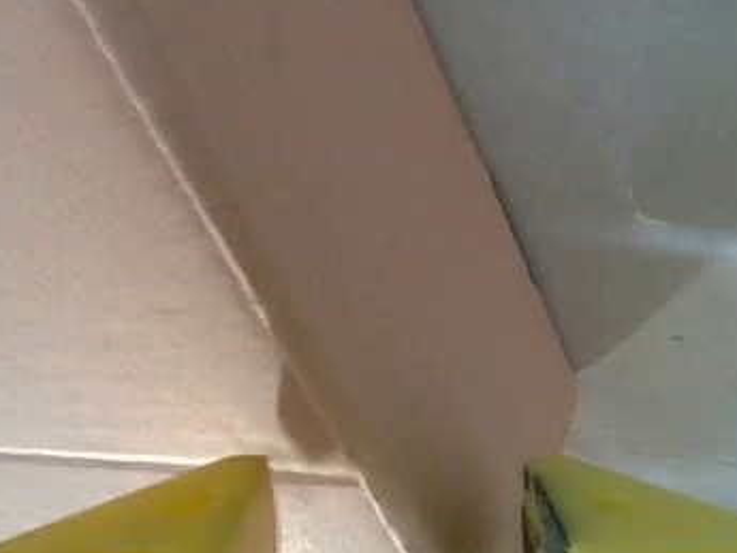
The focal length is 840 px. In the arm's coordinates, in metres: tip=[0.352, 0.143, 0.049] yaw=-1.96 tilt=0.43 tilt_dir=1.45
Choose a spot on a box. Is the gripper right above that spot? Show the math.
Box: pixel (101, 180)
Spot straight below the gripper: (396, 500)
Error right in the image: about -0.026 m
Error up in the image: about 0.040 m
Image right, in the arm's axes = (cos(yaw), sin(yaw)) = (cos(-1.96), sin(-1.96)) = (-0.379, -0.925)
Image up, in the arm's axes = (-sin(yaw), cos(yaw)) = (0.925, -0.379)
Move = error right * image right + error up * image up = -0.026 * (-0.379, -0.925) + 0.040 * (0.925, -0.379) = (0.047, 0.009) m
Goal = tip + move = (0.352, 0.143) + (0.047, 0.009) = (0.399, 0.152) m
Length of the move = sqrt(0.047^2 + 0.009^2) = 0.048 m
Lined up (within 0.02 m)? 0.048 >= 0.02, so no
